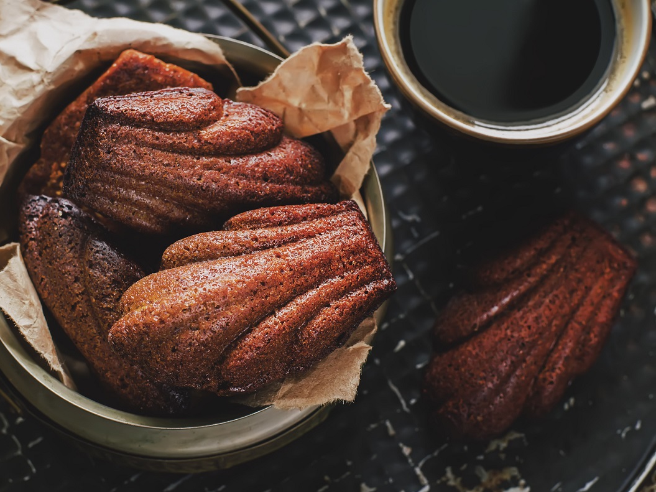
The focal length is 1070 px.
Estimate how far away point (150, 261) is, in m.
0.32
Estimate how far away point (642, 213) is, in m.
0.37
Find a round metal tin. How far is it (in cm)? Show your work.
Pixel: (132, 427)
Edges: (28, 408), (388, 254)
Size in pixels = sqrt((388 - 28)^2 + (408 - 254)^2) = 392 px
Actual size: about 11.0 cm
Distance from the camera = focal length * actual size / size in pixels = 1070 * 11.0 / 392 = 30.0 cm
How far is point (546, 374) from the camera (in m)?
0.35
